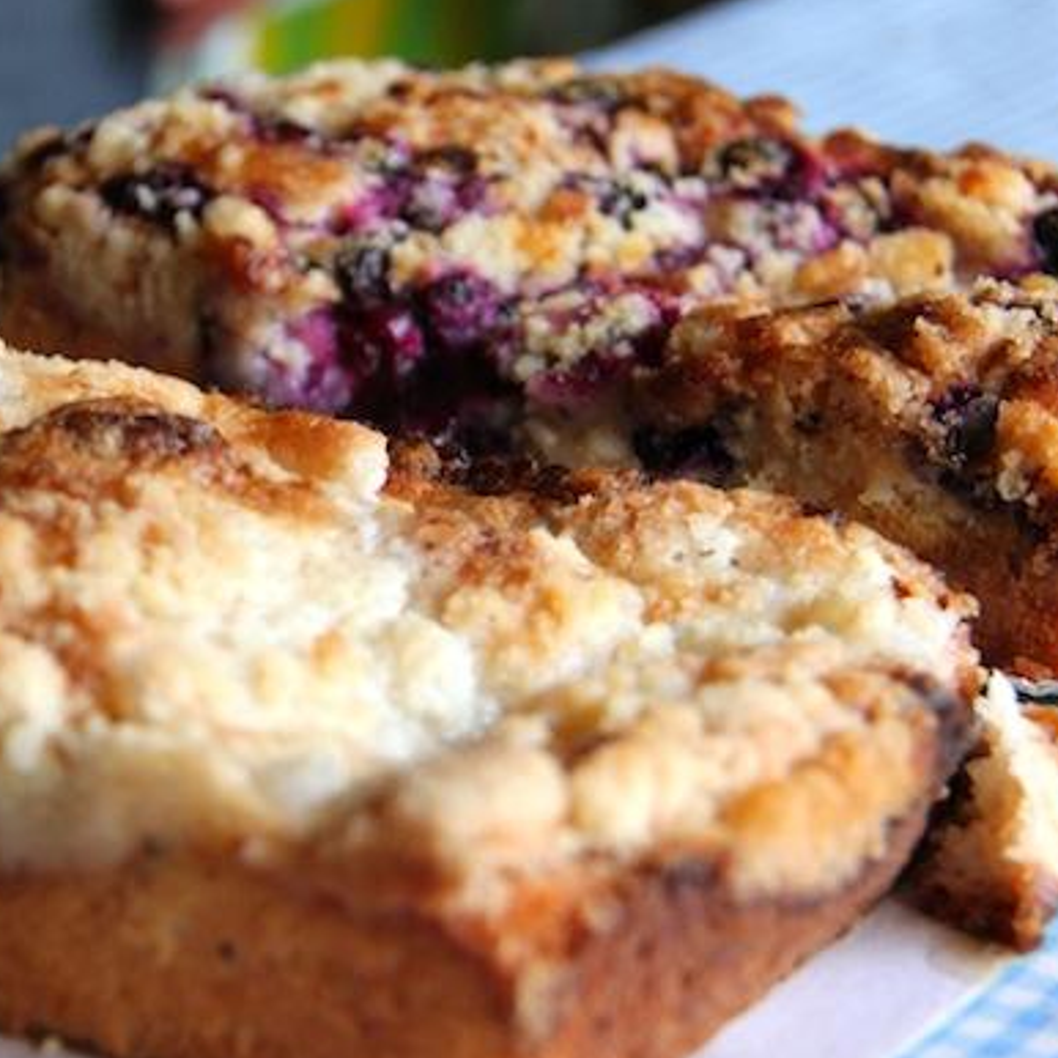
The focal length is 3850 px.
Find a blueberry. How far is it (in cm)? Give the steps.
Location: (157, 193)
Edges: (100, 193), (212, 193)
Apparent size = 212 - 100 = 112 px
Actual size ~ 1.5 cm
Depth = focal length * actual size / apparent size = 3850 * 1.5 / 112 = 51.6 cm
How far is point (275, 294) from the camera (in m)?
0.499
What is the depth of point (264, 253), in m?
0.501
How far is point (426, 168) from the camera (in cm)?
51.6
